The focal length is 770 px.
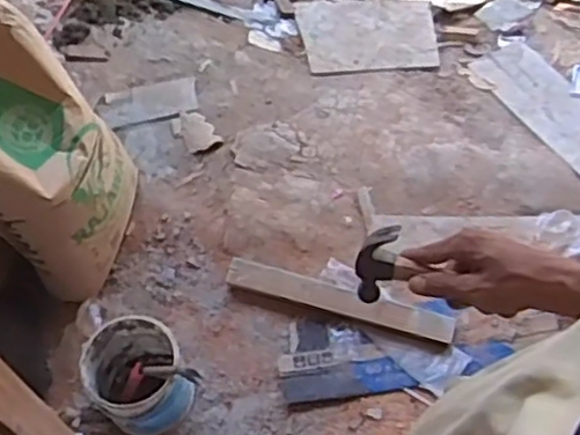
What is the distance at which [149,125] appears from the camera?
6.254 ft

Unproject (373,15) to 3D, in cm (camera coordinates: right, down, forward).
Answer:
(23.1, -55.9, 213.5)

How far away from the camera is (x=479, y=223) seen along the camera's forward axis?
1.730 meters

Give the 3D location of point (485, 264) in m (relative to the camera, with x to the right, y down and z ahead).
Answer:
(0.167, 0.040, 0.654)

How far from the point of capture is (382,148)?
5.934 feet

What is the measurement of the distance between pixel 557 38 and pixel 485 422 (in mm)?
1772

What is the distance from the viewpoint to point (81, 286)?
164.7 centimetres

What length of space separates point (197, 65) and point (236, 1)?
28.5cm

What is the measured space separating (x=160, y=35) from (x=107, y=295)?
74.8 centimetres

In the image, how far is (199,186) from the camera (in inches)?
71.23

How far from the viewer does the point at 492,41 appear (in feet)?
6.679

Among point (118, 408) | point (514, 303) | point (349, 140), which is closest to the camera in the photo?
point (514, 303)

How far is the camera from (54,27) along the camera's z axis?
6.787 feet

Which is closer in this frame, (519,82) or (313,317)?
(313,317)

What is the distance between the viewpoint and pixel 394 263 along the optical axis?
2.362ft

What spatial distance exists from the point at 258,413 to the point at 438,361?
385mm

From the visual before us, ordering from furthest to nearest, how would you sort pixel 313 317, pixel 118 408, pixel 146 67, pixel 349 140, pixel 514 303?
pixel 146 67
pixel 349 140
pixel 313 317
pixel 118 408
pixel 514 303

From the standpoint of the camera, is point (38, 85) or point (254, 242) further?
point (254, 242)

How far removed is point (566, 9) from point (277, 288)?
1.150m

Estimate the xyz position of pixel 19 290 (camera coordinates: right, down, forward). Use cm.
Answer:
(-57.1, 15.5, 163.9)

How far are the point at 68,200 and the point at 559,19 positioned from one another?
1.381m

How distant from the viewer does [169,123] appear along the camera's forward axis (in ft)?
6.296

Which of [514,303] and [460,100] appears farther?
[460,100]
